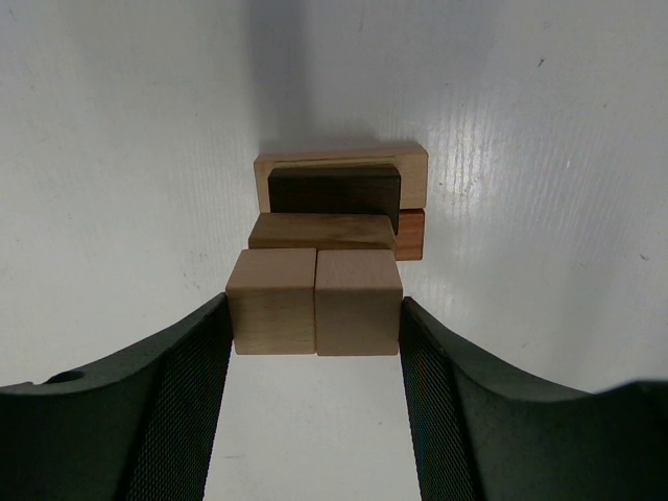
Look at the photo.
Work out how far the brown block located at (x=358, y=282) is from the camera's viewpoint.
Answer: 14 cm, roughly.
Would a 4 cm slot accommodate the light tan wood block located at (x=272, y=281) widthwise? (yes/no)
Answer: yes
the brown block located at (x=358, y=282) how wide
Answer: Best guess: 3 cm.
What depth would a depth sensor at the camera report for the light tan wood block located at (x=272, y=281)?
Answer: Around 14 cm.
